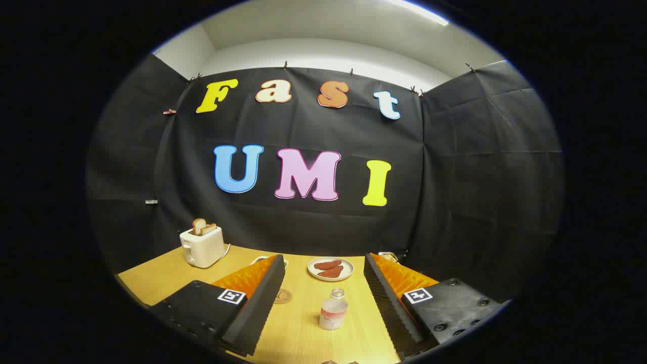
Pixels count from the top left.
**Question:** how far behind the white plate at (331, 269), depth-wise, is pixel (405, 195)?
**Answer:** 337 millimetres

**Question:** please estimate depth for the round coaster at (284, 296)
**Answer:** 409 millimetres

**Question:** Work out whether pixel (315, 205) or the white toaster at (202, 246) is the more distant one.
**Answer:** Pixel (315, 205)

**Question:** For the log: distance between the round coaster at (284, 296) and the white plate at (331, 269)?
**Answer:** 257 millimetres

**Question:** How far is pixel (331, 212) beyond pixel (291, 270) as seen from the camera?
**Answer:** 292 millimetres

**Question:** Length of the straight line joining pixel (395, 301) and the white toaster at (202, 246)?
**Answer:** 676 millimetres

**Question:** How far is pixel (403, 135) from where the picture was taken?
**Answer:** 961 millimetres

